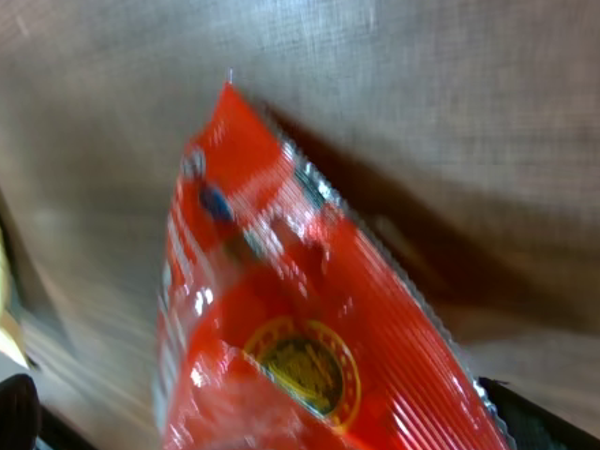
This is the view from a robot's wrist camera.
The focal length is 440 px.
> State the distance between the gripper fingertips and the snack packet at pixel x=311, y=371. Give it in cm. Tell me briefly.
Estimated at 1.7 centimetres.
